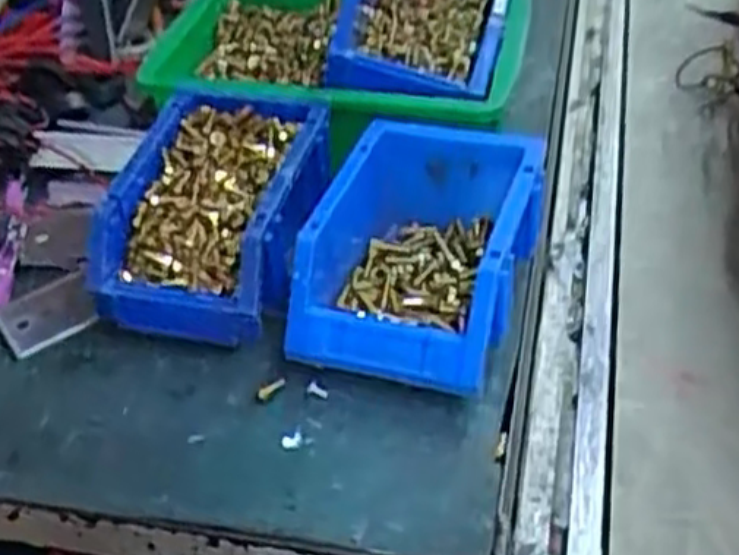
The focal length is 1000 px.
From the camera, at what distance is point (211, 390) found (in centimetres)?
53.7

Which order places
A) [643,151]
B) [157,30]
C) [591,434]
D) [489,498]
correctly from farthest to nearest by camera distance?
[157,30], [643,151], [591,434], [489,498]

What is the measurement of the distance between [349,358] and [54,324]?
7.13 inches

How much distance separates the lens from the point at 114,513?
0.480 meters

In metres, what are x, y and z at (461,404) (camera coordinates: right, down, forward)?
(0.048, 0.067, 0.524)

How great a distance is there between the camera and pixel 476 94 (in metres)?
0.619

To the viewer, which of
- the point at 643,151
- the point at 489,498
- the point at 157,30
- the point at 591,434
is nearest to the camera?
the point at 489,498

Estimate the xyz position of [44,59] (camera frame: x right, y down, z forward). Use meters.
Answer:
(-0.245, -0.164, 0.747)

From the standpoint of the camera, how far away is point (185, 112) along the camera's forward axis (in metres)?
0.616

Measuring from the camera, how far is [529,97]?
77.7 cm

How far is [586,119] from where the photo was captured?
2.705 feet

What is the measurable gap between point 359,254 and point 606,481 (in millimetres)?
194

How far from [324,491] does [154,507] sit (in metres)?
0.085

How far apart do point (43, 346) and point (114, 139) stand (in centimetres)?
17.7

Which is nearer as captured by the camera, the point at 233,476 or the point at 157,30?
the point at 233,476

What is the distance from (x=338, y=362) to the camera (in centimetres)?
52.0

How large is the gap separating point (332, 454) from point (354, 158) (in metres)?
0.170

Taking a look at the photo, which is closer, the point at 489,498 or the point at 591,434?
the point at 489,498

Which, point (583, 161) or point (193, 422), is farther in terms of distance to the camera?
point (583, 161)

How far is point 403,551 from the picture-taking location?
0.452 metres

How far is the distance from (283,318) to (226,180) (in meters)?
0.106

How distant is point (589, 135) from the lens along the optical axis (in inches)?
31.42

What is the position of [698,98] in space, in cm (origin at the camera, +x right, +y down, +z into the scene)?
(25.5, -13.8, 78.1)
